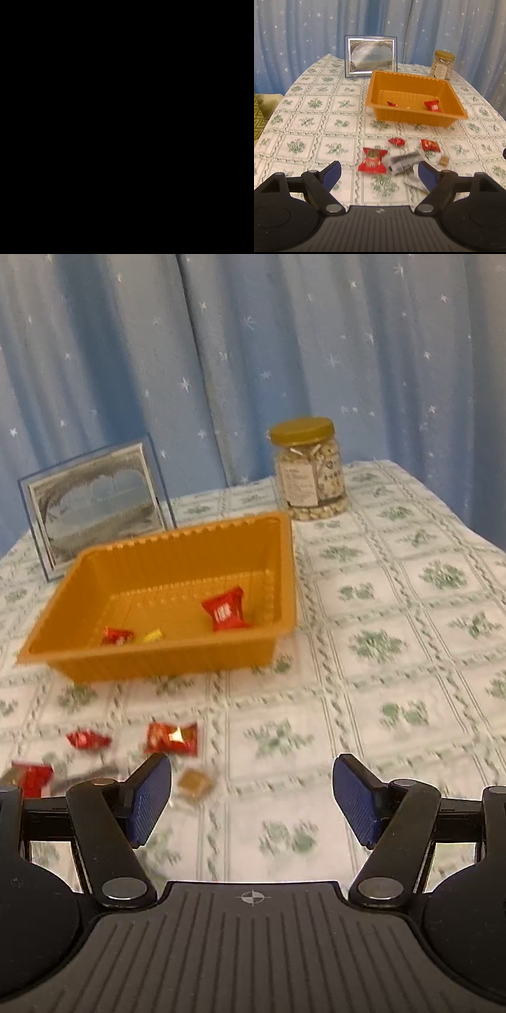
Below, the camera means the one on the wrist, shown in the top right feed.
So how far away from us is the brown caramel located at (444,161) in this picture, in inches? 13 inches.
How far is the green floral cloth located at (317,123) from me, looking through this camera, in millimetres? 391 millimetres.
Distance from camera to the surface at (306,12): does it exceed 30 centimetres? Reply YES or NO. YES.
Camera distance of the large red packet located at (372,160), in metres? 0.28 metres.
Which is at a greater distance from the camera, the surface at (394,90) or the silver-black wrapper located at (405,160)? The surface at (394,90).
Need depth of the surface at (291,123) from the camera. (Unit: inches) 15 inches.
